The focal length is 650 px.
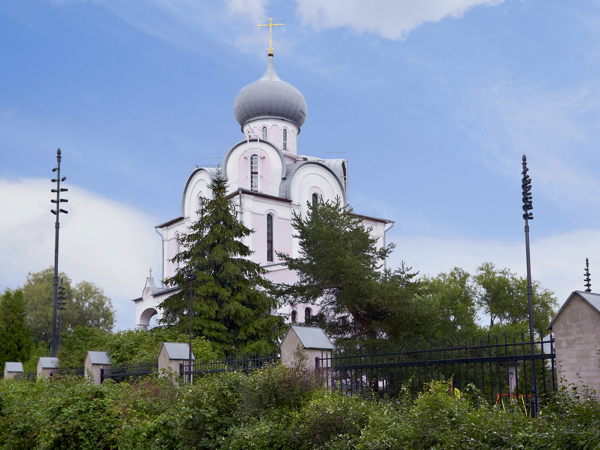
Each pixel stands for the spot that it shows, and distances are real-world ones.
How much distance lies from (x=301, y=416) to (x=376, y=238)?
55.6 feet

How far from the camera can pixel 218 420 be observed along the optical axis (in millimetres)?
9008

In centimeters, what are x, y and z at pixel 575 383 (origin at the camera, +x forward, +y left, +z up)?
(685, -292, -168)

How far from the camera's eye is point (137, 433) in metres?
9.78

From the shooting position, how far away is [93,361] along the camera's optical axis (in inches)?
617

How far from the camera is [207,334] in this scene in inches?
781

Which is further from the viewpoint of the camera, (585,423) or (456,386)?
(456,386)

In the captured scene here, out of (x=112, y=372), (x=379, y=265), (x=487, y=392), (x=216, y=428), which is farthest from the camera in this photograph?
(x=379, y=265)

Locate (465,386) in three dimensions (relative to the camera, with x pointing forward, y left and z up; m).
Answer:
(12.41, -3.16, -3.09)

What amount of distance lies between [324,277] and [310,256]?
5.04 ft

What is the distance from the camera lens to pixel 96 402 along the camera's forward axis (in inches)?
414

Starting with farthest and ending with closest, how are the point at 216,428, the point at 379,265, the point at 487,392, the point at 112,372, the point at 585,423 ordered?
the point at 379,265 → the point at 487,392 → the point at 112,372 → the point at 216,428 → the point at 585,423

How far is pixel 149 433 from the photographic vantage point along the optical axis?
9.97m

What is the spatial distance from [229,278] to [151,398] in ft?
32.8

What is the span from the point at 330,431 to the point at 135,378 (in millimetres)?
7330

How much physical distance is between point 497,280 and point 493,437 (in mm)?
37954

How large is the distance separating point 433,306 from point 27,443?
1454 centimetres

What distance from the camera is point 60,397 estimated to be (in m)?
11.0

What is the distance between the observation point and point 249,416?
8794 mm

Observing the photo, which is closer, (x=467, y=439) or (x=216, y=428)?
(x=467, y=439)

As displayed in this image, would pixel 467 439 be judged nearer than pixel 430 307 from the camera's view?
Yes

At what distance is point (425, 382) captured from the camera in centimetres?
761

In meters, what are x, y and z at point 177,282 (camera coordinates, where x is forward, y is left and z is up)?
(21.25, 3.99, -1.89)
